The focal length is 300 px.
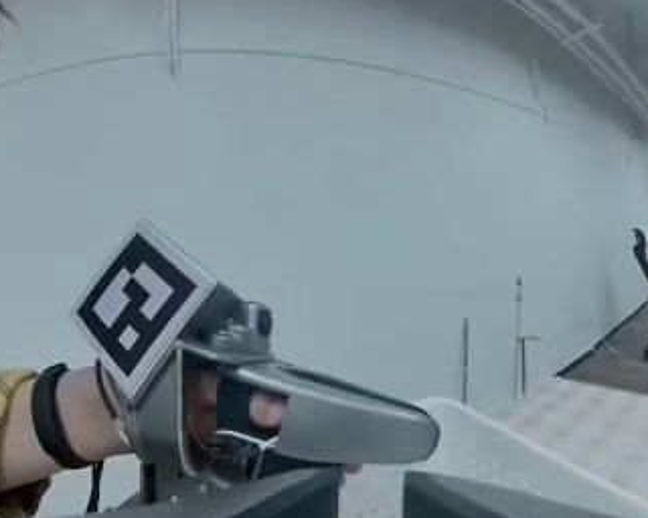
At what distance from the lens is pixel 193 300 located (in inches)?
5.24

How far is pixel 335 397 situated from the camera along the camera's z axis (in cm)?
12.5

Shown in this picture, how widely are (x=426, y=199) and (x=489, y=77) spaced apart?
107.0 cm

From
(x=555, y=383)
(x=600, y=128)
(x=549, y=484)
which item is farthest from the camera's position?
(x=600, y=128)

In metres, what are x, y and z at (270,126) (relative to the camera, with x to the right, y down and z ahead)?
(-0.217, -0.522, 1.201)

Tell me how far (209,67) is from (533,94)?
2.09 m

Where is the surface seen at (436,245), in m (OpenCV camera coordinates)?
(0.526, -0.073, 1.384)

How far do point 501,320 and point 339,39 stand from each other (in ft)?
5.47

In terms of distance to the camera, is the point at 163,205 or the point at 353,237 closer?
the point at 163,205

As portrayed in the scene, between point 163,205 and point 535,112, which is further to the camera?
point 535,112

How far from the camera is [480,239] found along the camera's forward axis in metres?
1.48

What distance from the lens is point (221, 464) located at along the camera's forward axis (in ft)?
0.43

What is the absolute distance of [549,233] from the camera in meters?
1.70

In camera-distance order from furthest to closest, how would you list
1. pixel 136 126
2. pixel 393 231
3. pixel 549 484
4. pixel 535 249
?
pixel 535 249, pixel 393 231, pixel 136 126, pixel 549 484

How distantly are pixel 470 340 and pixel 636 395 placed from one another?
40.47 inches

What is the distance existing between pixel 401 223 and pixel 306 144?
1.712ft

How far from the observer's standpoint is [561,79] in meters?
2.01

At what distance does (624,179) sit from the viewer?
2.29 metres

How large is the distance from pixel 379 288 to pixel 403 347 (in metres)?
0.29

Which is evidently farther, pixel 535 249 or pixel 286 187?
pixel 535 249

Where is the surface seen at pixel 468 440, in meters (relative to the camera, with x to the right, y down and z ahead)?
(0.123, 0.156, 0.214)

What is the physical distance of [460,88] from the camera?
1.56m

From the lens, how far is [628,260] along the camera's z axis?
219.7 cm
